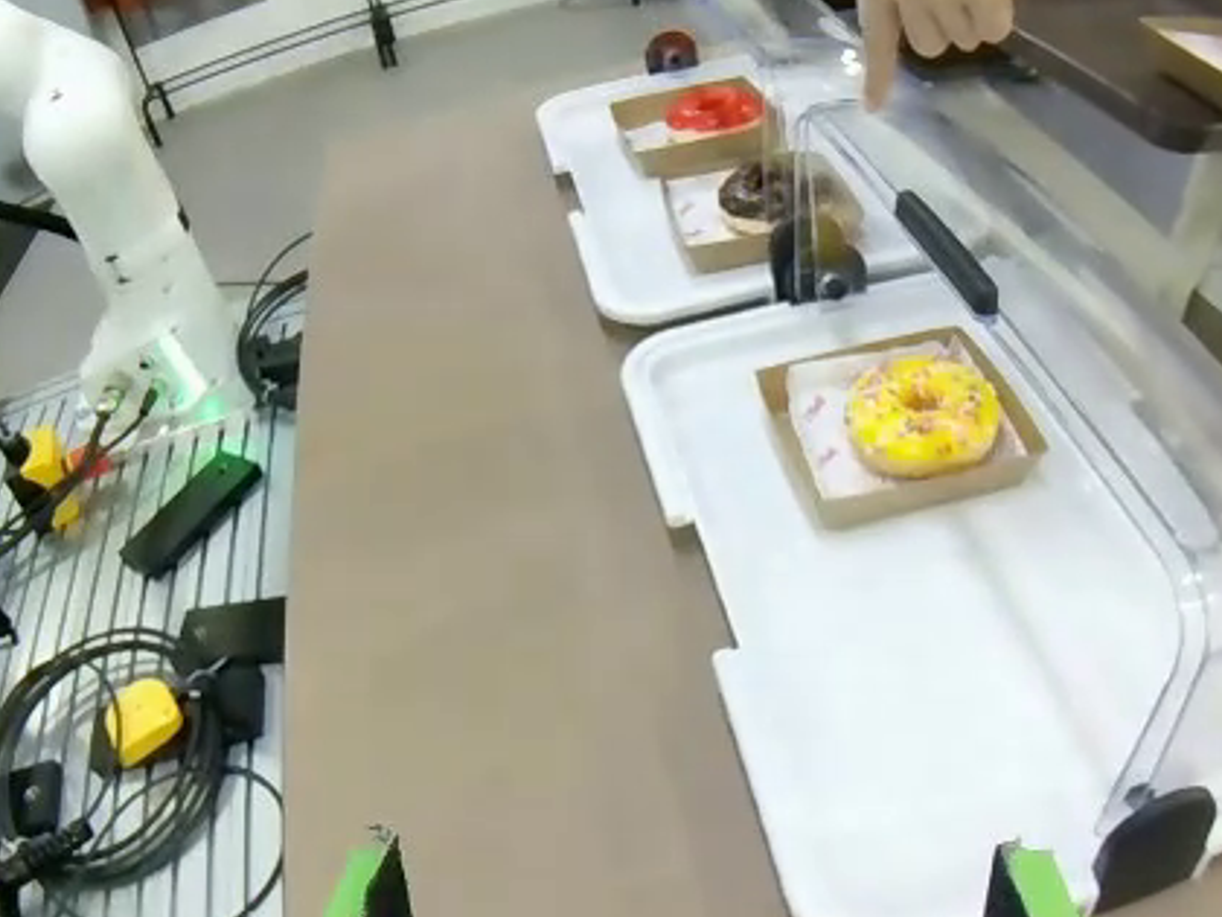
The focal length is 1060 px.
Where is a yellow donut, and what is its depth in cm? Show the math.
Pixel: (923, 414)
Edges: (848, 417), (999, 417)
Apparent size = 999 - 848 = 151 px
True size ≈ 9.1 cm
Distance = focal length × true size / apparent size = 1060 × 9.1 / 151 = 63.9 cm
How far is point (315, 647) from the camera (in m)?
0.606
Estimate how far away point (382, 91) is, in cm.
345.8
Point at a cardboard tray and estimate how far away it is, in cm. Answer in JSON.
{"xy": [1002, 473], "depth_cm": 58.4}
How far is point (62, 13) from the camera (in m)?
3.209
